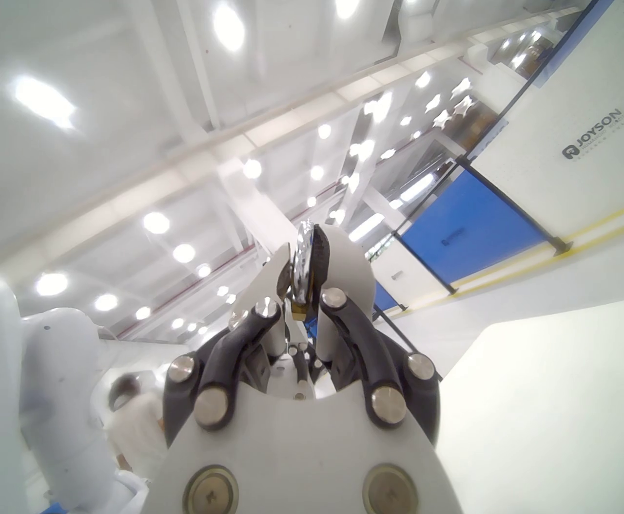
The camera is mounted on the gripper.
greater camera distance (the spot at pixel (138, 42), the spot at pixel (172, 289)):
spot at pixel (172, 289)
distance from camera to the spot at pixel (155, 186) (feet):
10.7
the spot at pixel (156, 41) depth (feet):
8.0
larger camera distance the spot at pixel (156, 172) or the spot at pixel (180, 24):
spot at pixel (156, 172)
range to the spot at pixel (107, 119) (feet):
9.0
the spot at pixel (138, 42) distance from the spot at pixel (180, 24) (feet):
1.7
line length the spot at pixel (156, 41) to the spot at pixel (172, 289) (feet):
16.1
